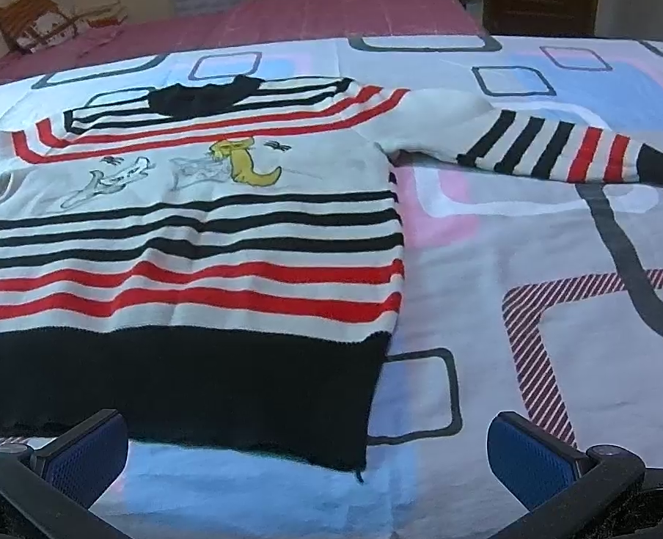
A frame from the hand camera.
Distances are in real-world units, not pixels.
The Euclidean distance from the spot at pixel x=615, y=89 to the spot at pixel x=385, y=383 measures 610 mm.
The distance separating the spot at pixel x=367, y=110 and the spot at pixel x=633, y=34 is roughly 3084 mm.
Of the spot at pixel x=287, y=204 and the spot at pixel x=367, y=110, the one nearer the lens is the spot at pixel x=287, y=204.
